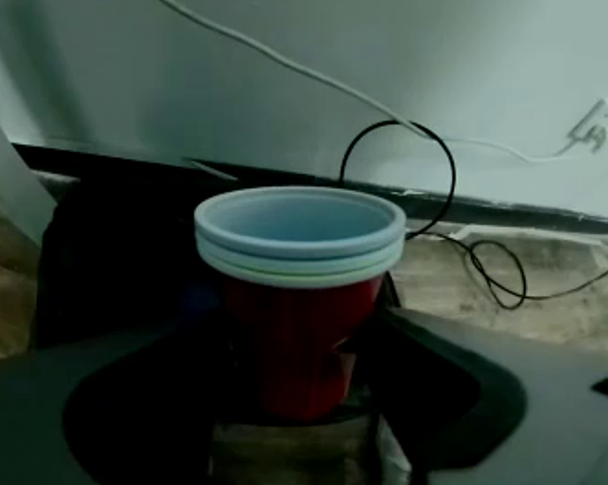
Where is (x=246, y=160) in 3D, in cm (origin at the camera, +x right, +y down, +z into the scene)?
(-9.8, -13.6, 44.4)

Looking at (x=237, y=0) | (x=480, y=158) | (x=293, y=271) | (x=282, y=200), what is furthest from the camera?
(x=480, y=158)

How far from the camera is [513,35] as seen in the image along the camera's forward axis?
22.8 cm

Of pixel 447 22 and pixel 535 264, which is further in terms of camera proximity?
pixel 535 264

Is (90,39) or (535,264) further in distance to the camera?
(535,264)

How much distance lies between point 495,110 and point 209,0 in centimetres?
41.9

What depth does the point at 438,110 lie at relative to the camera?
34.4 centimetres

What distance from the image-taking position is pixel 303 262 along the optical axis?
7.0cm

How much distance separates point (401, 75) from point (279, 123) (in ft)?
0.601

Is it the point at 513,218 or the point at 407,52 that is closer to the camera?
the point at 407,52

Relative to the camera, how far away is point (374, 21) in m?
0.230

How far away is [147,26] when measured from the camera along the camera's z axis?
225 millimetres

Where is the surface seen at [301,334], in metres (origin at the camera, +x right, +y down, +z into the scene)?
(-0.001, 0.027, 0.083)

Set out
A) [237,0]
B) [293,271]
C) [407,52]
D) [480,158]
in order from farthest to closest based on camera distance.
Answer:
[480,158] → [407,52] → [237,0] → [293,271]

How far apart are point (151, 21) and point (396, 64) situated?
0.971 feet

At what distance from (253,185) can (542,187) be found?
2.172 feet

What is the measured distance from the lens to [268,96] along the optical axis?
32.7cm

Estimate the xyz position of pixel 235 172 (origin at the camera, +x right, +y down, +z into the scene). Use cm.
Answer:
(-12.2, -12.0, 46.9)

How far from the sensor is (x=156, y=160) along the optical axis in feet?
1.422

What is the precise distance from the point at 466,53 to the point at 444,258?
1.521 ft

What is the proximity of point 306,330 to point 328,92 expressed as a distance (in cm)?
32.6

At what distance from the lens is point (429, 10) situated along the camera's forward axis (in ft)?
0.703

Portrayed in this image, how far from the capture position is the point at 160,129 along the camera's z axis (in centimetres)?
37.4
